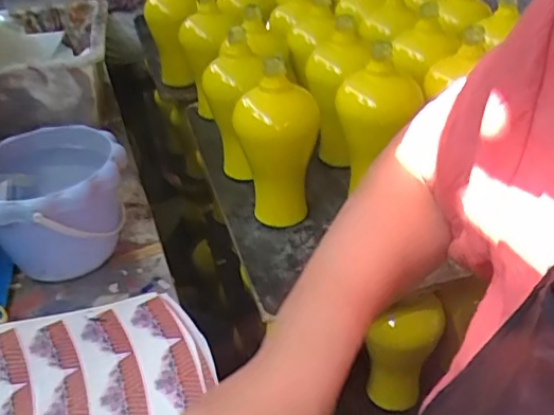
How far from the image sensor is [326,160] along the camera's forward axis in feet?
3.034

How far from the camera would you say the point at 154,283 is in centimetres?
60.0

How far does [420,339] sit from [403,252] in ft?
1.206

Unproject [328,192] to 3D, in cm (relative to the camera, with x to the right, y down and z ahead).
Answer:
(7.3, -2.2, 85.8)

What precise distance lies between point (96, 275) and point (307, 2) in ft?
2.178

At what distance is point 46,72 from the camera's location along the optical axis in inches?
29.94

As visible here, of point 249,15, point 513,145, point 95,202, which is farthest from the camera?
point 249,15

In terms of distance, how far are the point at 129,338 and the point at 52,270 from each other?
4.86 inches

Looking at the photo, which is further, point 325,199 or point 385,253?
point 325,199

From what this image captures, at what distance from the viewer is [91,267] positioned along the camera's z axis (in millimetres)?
617

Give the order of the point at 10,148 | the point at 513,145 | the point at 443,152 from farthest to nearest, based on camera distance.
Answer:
the point at 10,148 > the point at 443,152 > the point at 513,145

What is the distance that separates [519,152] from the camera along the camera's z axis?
30.6 centimetres

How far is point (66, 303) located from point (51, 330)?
0.124 feet

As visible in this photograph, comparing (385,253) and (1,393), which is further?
(1,393)

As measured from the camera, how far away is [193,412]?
34.7cm

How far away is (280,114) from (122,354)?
33.0 cm

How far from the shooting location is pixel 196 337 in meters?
0.528

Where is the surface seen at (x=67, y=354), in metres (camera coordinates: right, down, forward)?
(-0.185, 0.129, 0.524)

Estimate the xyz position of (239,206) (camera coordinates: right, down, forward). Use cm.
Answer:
(-5.3, -0.1, 85.3)

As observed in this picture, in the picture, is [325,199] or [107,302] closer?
[107,302]

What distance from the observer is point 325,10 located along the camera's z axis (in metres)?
1.024

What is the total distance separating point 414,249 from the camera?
1.371 feet

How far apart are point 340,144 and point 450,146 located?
0.540m
